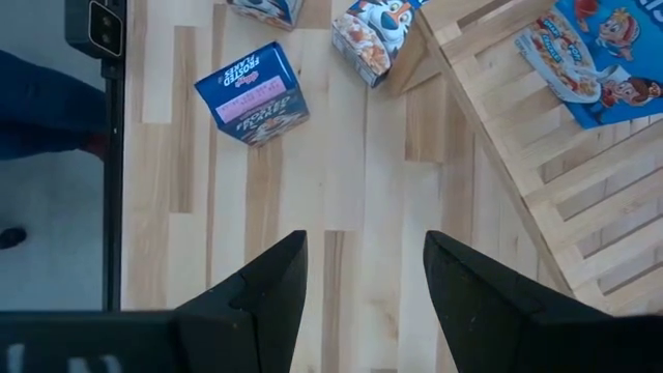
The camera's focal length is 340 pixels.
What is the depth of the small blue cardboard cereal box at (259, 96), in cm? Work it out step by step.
Actual size ~ 6.8 cm
Endpoints: (215, 120), (296, 77)
Apparent size = sqrt((296 - 215)**2 + (120 - 77)**2) = 92 px
Distance = focal length * actual size / apparent size = 340 * 6.8 / 92 = 25.1 cm
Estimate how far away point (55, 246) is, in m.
1.196
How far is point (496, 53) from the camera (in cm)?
20.4
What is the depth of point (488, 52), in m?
0.203
